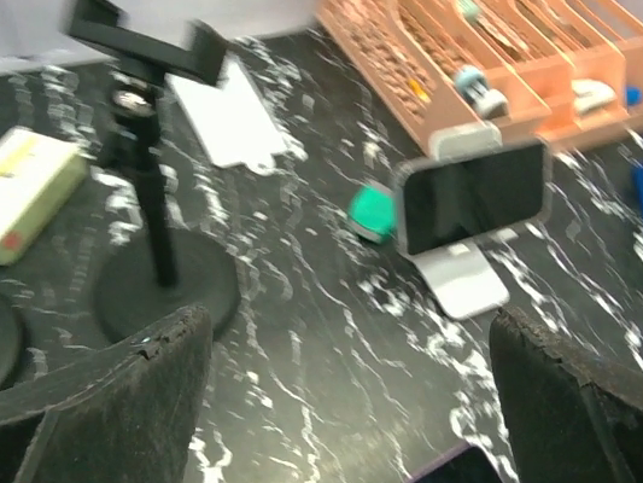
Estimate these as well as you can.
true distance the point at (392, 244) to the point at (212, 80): 259 millimeters
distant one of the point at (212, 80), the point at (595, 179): the point at (595, 179)
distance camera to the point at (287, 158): 530 millimeters
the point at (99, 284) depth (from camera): 408 millimeters
